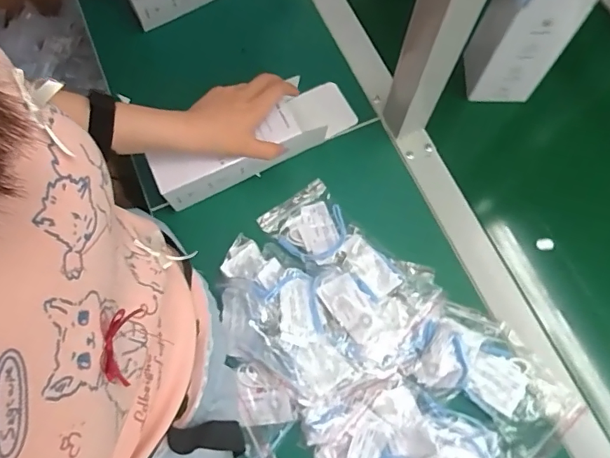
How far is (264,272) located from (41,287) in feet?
1.044

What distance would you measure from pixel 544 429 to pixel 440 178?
277 mm

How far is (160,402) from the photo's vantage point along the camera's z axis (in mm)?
331

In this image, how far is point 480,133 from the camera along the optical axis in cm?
81.2

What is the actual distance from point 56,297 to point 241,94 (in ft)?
1.128

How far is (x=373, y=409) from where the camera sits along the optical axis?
496 mm

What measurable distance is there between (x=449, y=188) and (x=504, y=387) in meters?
0.220

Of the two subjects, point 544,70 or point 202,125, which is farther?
point 544,70

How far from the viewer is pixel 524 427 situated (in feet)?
1.633

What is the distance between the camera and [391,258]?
1.767ft

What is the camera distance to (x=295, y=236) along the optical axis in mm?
558

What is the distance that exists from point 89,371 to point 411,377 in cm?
35.9

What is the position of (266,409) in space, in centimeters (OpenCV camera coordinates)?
(-3.9, 18.1, 50.7)

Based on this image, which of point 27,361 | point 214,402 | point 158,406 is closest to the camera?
point 27,361

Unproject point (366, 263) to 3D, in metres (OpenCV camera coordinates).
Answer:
(0.066, 0.037, 0.537)

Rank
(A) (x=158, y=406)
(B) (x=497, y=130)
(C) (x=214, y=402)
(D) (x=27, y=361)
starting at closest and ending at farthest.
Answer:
(D) (x=27, y=361) → (A) (x=158, y=406) → (C) (x=214, y=402) → (B) (x=497, y=130)

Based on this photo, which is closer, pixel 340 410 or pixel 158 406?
pixel 158 406

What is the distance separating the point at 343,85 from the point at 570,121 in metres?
0.340

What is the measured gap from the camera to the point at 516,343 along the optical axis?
52.7 cm

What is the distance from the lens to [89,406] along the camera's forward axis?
0.720 feet

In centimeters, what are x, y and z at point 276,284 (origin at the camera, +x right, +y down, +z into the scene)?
(-3.0, 5.7, 51.4)

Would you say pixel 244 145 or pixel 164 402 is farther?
pixel 244 145

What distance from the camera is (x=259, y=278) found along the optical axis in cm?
51.4
